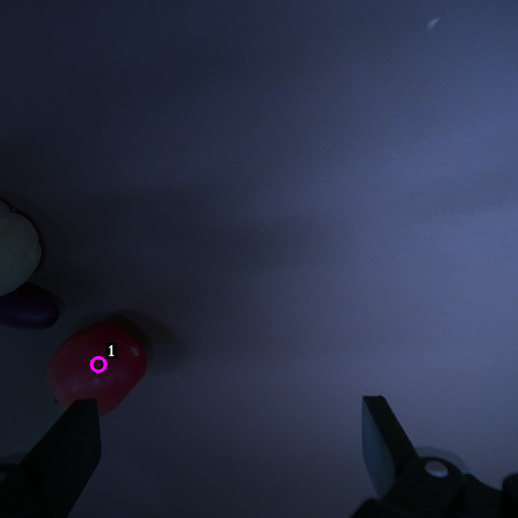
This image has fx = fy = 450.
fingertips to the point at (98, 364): 22 cm
